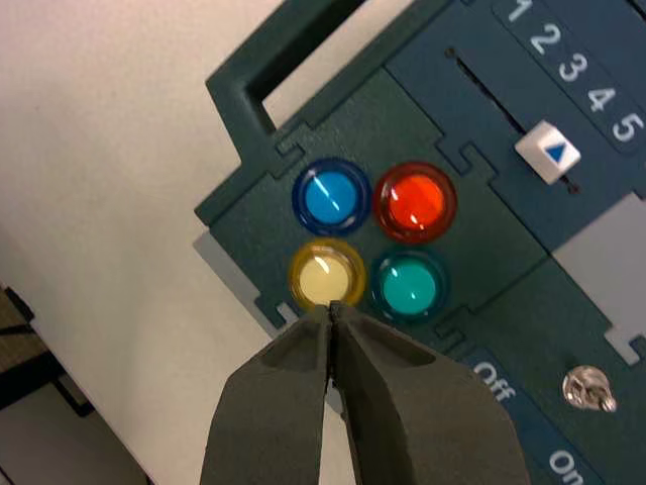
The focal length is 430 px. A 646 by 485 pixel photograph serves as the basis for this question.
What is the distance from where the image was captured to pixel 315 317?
12.0 cm

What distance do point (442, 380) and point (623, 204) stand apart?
13.2 cm

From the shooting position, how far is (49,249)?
11.56 inches

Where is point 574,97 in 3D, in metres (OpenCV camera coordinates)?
(0.095, -0.055, 0.166)

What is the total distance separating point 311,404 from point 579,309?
143 mm

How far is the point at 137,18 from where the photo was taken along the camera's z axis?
270 mm

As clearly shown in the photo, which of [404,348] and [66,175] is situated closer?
[404,348]

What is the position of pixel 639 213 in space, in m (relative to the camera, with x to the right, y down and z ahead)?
(0.121, -0.011, 0.168)

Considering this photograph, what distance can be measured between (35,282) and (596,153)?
0.342 meters

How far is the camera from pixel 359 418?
10.8 centimetres

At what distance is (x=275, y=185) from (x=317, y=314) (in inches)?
3.01

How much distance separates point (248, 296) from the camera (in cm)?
18.9

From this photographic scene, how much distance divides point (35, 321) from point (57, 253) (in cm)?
5.5

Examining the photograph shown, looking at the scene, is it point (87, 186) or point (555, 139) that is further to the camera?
point (87, 186)

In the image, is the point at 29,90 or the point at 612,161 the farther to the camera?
the point at 29,90

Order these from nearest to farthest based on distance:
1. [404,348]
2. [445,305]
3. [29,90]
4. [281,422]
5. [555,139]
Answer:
[281,422], [404,348], [555,139], [445,305], [29,90]

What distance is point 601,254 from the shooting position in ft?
0.560

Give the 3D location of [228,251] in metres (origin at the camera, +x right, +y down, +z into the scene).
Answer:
(-0.042, 0.004, 0.187)

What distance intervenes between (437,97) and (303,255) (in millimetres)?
83

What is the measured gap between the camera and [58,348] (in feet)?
0.987

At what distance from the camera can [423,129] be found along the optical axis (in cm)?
17.3

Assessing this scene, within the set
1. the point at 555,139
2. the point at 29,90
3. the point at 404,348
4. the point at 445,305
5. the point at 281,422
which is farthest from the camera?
the point at 29,90

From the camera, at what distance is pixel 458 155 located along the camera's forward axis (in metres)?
0.173
